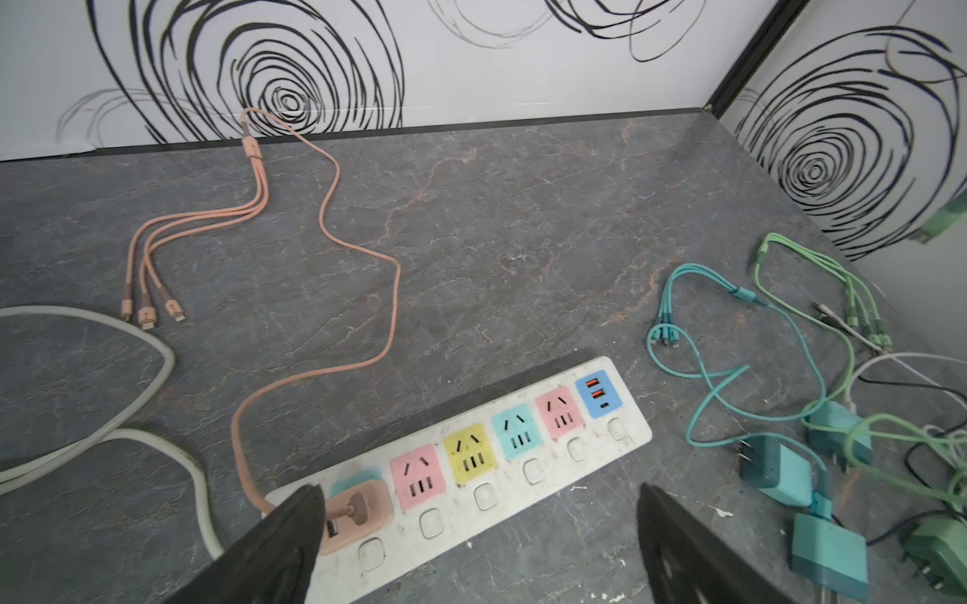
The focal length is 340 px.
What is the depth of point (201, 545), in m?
0.24
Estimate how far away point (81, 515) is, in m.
0.23
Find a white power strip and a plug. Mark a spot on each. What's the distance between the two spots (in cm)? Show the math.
White power strip: at (585, 424), depth ~ 28.8 cm
Plug: at (777, 470), depth ~ 29.7 cm
Offset in the image plane ~ 17.7 cm
Depth offset = 29.7 - 28.8 = 0.9 cm
Total distance = sqrt(offset in the image plane**2 + depth offset**2) = sqrt(17.7**2 + 0.9**2) = 17.7 cm
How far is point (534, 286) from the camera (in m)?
0.39
